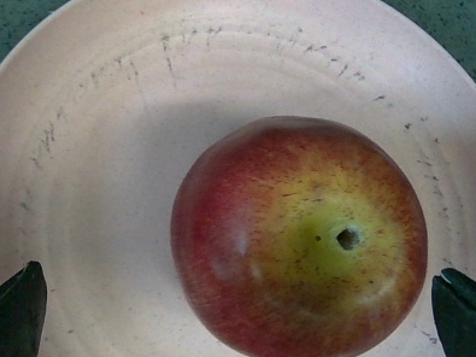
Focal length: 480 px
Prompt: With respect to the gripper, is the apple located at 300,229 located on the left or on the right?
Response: right

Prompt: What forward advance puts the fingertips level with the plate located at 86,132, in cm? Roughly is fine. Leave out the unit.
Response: 10

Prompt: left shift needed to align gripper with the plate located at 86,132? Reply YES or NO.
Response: YES

